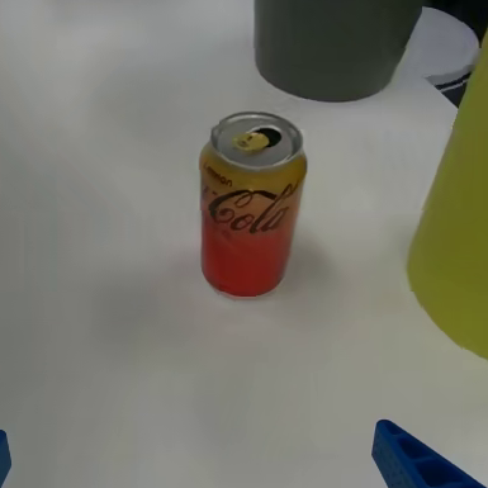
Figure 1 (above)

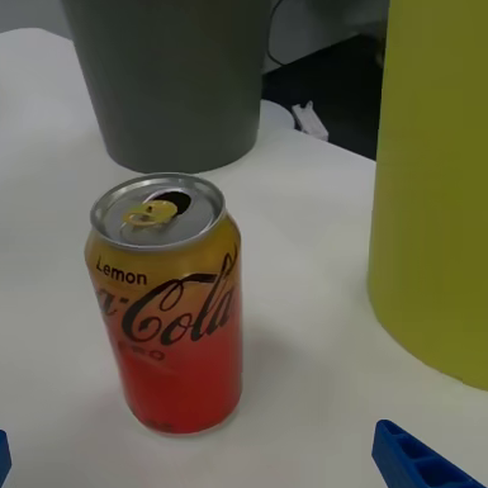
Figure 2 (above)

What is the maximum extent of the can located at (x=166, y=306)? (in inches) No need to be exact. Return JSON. {"answer_in": 5}
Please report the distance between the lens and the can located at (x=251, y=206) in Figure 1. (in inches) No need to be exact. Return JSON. {"answer_in": 11}
